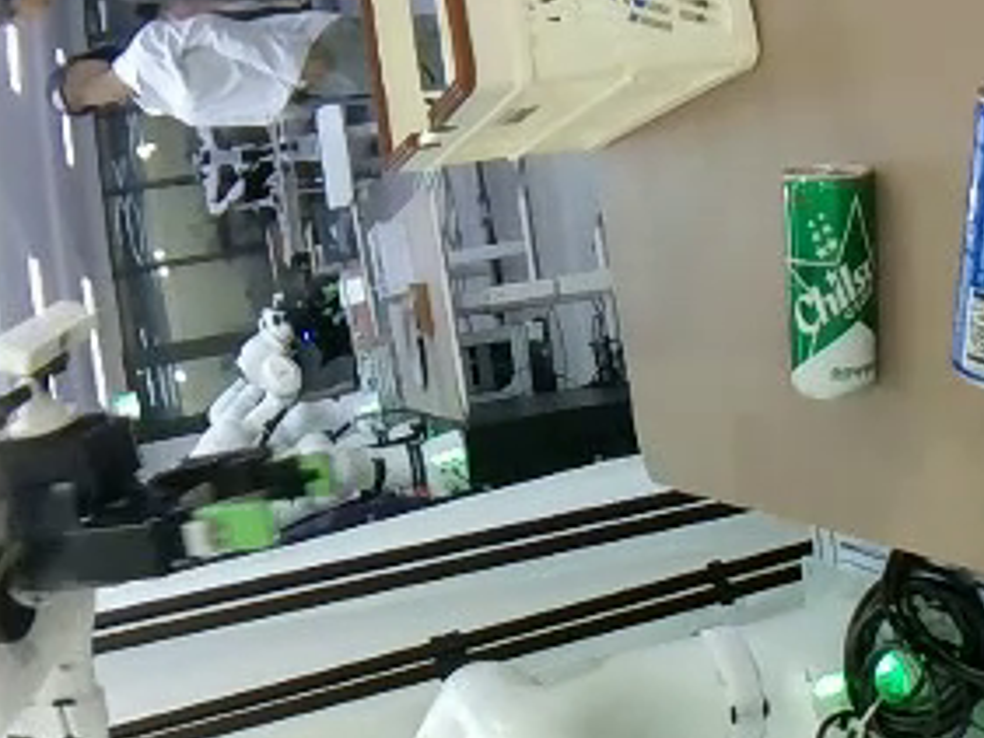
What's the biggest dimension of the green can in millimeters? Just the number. 135
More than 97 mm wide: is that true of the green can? no
